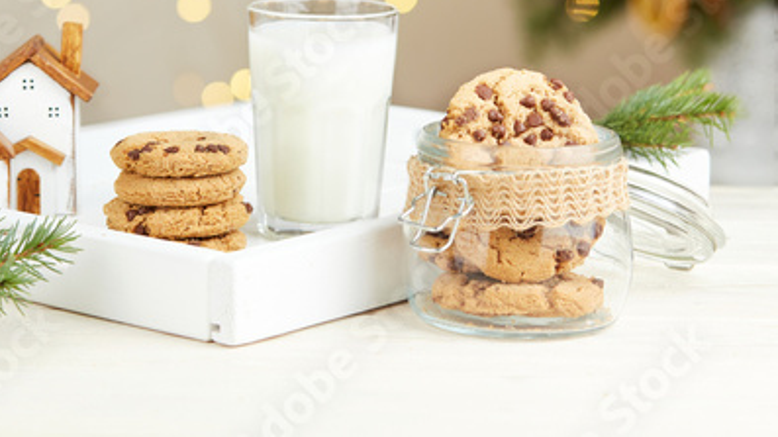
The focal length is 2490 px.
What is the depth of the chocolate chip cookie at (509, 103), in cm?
115.3
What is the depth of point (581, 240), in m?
1.137
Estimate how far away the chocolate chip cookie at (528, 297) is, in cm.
113.5
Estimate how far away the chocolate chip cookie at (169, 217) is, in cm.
119.2
